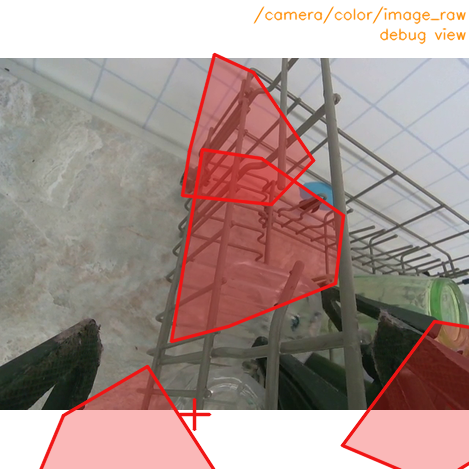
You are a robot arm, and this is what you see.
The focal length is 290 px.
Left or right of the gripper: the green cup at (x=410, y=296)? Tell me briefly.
Compared with the jaws, the green cup at (x=410, y=296) is off to the right.

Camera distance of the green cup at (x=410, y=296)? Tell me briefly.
In this image, the depth of the green cup at (x=410, y=296) is roughly 25.3 centimeters.

